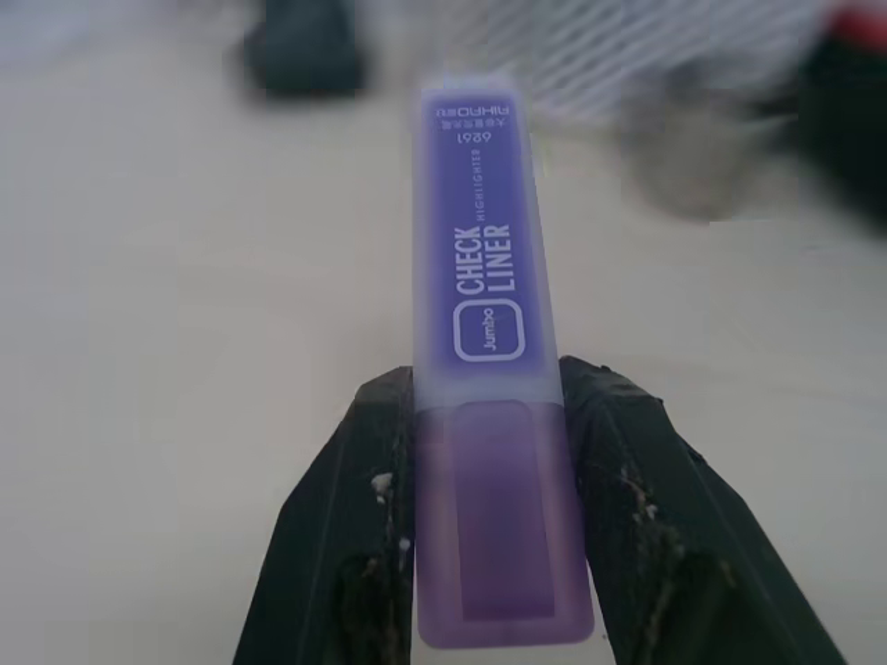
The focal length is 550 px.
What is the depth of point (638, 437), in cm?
6.9
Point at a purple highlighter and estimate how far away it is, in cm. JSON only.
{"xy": [501, 553], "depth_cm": 7.5}
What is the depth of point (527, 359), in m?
0.09
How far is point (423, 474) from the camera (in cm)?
8.1
